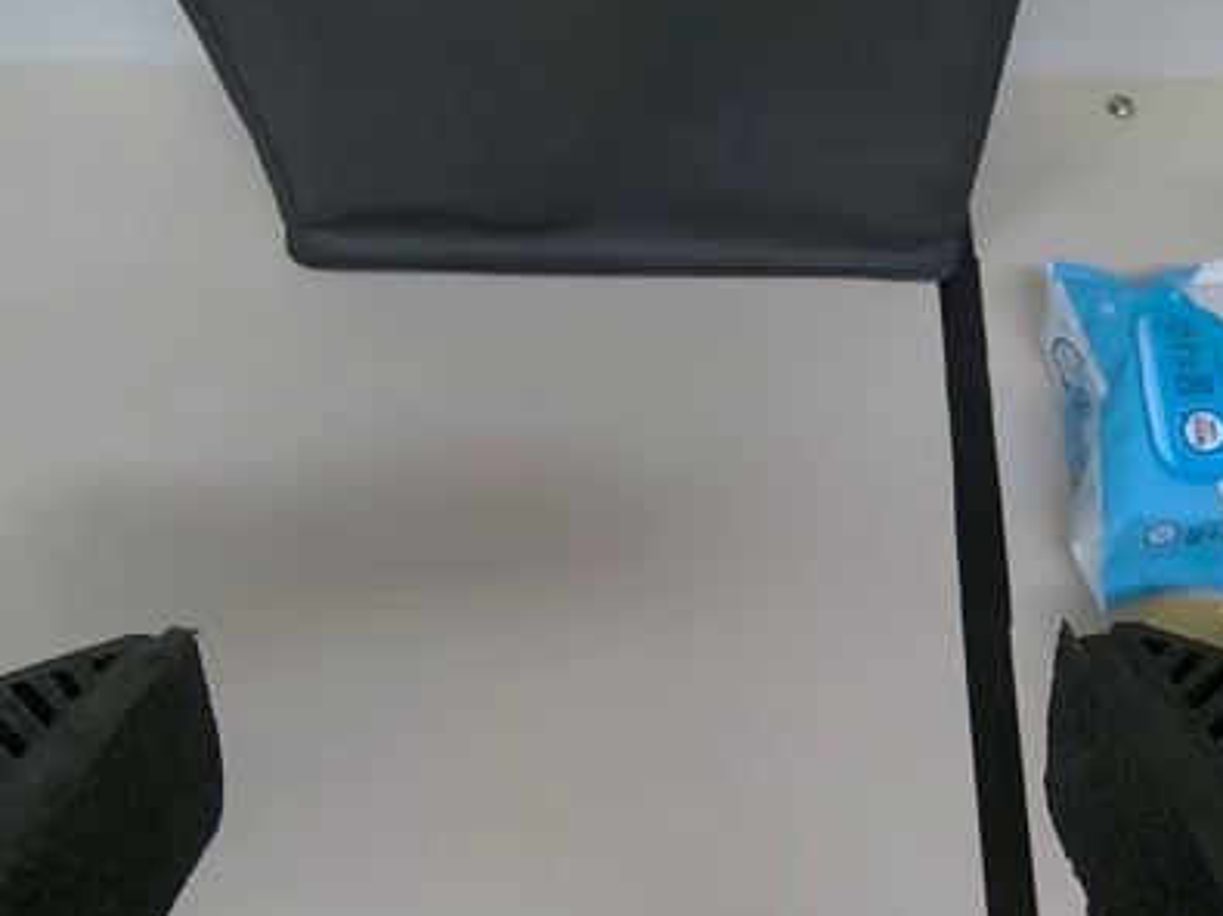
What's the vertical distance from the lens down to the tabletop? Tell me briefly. The camera is 44 centimetres above the tabletop.
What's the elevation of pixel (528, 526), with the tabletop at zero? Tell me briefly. Relative to the tabletop, the height of pixel (528, 526) is 0 centimetres.
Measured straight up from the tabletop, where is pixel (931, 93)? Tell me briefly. Relative to the tabletop, the height of pixel (931, 93) is 10 centimetres.
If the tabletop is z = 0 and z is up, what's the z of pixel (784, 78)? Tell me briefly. Pixel (784, 78) is 11 centimetres above the tabletop.
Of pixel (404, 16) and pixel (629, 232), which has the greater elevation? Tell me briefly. The one that's higher is pixel (404, 16).
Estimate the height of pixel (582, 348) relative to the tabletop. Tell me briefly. Relative to the tabletop, the height of pixel (582, 348) is 0 centimetres.
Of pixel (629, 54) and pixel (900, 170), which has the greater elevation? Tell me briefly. Of pixel (629, 54) and pixel (900, 170), pixel (629, 54) is higher.
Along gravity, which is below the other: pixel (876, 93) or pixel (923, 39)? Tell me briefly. The one that's lower is pixel (876, 93).
